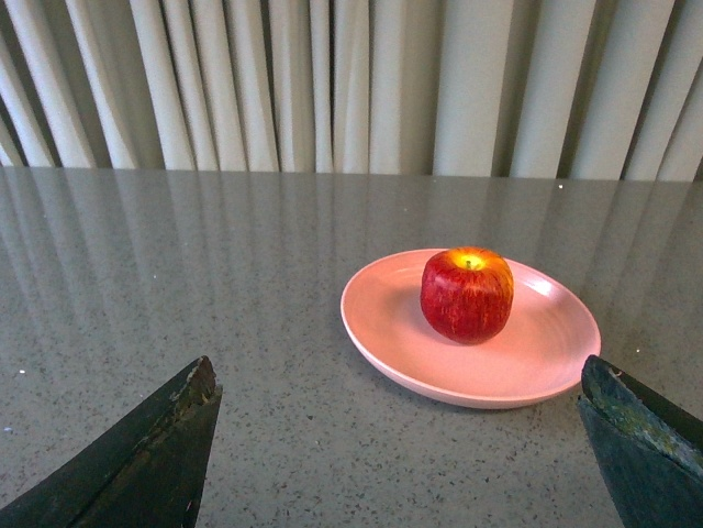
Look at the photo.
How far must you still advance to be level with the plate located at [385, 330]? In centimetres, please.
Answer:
Something like 20.3 cm.
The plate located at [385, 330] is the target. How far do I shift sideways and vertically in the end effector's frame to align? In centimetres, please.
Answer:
Shift 1.9 cm to the right and 14.8 cm down.
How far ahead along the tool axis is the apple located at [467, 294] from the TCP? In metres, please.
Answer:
Still 0.176 m.
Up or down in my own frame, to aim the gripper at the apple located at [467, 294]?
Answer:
In the gripper frame, pointing straight at the apple located at [467, 294] requires the gripper to move down.
